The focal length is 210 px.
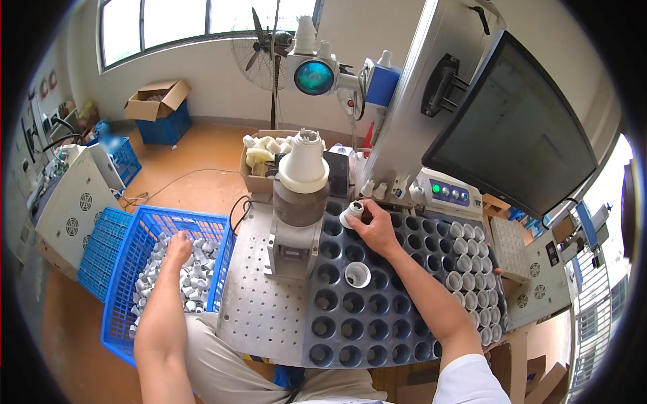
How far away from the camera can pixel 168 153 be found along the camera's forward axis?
1.663 metres

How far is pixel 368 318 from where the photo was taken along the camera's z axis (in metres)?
0.343

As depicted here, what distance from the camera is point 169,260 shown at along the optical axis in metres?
0.331

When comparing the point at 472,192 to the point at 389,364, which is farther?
the point at 472,192

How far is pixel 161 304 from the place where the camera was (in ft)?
0.746

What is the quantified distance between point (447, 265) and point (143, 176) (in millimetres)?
2304

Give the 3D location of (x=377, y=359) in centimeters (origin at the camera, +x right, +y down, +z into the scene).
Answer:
(10.6, 28.8, 31.7)

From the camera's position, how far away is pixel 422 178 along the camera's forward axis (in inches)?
23.98

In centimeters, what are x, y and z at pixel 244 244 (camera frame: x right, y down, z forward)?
(-18.1, 7.6, 44.9)

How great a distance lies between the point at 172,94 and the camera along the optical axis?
133.3 centimetres

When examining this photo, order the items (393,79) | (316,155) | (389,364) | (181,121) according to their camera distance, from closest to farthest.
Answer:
(316,155), (389,364), (393,79), (181,121)

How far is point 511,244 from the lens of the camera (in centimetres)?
109.8

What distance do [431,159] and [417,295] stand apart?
26.6 centimetres

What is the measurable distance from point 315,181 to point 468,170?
1.040 ft

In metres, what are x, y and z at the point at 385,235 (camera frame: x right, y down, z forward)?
(0.128, 0.050, 0.406)

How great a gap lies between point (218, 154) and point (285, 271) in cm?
176.2

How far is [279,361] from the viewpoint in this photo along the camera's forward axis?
34.7cm

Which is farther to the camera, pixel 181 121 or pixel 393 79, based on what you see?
pixel 181 121

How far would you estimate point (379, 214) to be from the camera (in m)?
0.411

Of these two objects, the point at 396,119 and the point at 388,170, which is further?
the point at 388,170

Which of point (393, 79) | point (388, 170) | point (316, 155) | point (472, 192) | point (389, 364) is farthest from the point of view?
point (472, 192)

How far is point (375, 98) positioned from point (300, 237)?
15.19 inches

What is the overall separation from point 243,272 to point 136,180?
6.212 ft
